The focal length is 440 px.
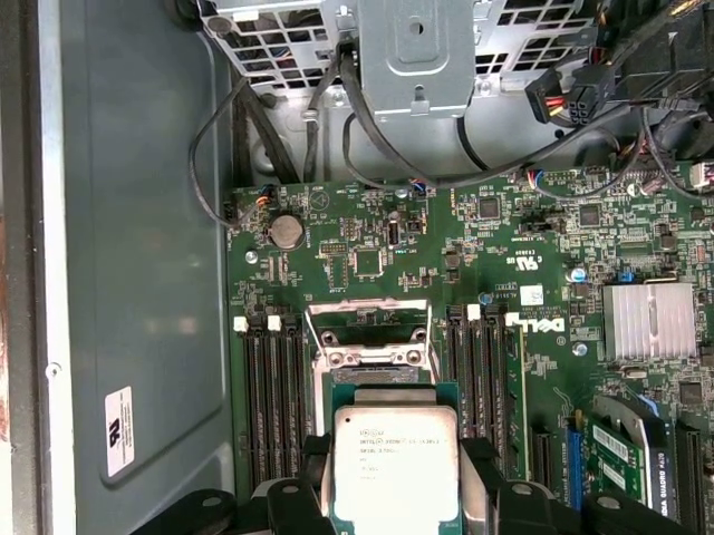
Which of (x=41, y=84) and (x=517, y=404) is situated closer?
(x=41, y=84)

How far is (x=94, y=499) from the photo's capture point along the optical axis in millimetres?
152

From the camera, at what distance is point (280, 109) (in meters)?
0.29

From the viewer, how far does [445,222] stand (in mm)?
266

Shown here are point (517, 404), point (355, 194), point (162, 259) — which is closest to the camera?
point (162, 259)

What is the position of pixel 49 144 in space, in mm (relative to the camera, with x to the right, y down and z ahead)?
(-91, -38, 129)

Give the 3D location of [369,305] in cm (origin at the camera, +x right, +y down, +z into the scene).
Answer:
(0.8, 2.0, 26.9)

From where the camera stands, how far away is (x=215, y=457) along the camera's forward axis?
0.841 ft

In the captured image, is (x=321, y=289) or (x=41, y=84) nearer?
(x=41, y=84)

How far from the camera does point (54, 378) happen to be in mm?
128

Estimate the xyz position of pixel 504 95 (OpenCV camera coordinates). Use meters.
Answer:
(0.094, -0.113, 0.278)

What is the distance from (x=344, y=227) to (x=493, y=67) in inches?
5.17

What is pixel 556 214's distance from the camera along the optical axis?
260 mm

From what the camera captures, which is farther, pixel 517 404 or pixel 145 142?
pixel 517 404

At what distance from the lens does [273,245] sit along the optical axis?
0.901 ft

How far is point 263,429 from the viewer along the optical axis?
0.891ft

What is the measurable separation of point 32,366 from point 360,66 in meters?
0.17

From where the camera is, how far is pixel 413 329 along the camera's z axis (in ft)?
0.87

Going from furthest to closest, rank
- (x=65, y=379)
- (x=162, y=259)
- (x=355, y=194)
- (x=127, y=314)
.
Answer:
(x=355, y=194)
(x=162, y=259)
(x=127, y=314)
(x=65, y=379)

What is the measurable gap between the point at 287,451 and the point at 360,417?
144 millimetres

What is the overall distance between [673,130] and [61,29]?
0.981 ft

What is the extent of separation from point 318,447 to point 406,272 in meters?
0.14

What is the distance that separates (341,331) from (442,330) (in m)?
0.06
